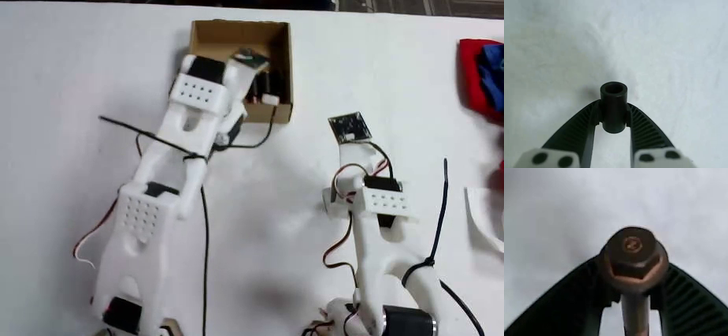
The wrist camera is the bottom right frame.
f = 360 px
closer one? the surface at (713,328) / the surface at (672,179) That's the surface at (713,328).
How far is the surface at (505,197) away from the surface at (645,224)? Estimated: 6.1 cm.
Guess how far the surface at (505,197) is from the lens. Roughly 15.6 cm.
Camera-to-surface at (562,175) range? Looks like 14.9 cm.
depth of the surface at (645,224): About 15.8 cm.
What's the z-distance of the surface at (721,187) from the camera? I'd say 14.5 cm.
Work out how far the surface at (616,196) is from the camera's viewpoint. Around 15.2 cm.
